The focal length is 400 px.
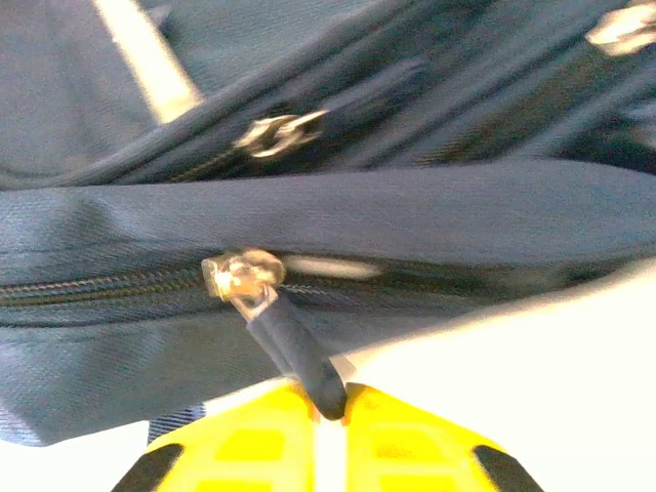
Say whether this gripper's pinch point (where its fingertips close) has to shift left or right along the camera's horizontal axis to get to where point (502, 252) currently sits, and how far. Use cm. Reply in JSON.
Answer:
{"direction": "right", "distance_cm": 3.8}

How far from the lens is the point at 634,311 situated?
118 millimetres

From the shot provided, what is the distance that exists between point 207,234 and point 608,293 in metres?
0.118

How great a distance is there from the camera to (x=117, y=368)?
91 millimetres

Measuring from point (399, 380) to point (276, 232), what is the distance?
72mm

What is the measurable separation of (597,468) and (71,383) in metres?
0.131

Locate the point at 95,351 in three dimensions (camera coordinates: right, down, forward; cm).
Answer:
(-5.1, 2.2, 8.8)

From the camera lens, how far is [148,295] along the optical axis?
8.8 centimetres

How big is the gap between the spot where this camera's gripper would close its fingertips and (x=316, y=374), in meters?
0.015

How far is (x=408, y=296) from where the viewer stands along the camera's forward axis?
99mm

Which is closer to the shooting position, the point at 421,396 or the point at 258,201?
the point at 258,201

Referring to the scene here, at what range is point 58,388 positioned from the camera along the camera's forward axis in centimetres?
8.8

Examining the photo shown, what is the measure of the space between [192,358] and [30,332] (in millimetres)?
34

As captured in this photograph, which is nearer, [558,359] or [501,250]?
[501,250]

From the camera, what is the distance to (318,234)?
85 mm

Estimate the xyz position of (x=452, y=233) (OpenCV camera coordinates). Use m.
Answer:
(0.028, -0.004, 0.089)

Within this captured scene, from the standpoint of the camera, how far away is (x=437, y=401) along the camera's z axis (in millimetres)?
123

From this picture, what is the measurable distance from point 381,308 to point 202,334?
4.3 centimetres

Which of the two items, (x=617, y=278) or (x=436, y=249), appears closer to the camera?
(x=436, y=249)

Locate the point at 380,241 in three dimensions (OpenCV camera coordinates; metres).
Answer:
(0.011, -0.002, 0.086)

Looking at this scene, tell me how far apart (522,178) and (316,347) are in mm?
61

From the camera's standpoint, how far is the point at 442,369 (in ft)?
0.415

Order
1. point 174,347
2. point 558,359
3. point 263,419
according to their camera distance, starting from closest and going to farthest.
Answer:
1. point 263,419
2. point 174,347
3. point 558,359

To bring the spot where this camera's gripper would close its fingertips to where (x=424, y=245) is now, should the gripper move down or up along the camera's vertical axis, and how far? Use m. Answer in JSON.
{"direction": "up", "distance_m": 0.037}

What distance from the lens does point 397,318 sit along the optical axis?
10.0 centimetres

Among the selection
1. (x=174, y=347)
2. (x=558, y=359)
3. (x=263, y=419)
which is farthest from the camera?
(x=558, y=359)

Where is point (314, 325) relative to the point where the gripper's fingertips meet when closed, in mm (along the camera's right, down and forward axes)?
(-4, -18, 2)
